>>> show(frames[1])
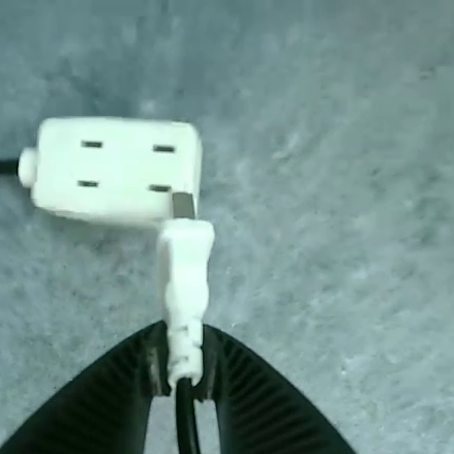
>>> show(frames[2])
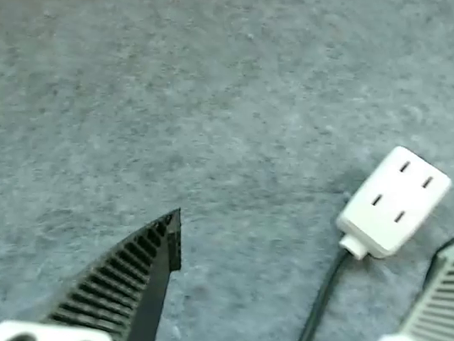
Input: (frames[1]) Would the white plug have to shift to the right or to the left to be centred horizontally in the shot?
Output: Right.
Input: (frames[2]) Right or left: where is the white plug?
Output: Right.
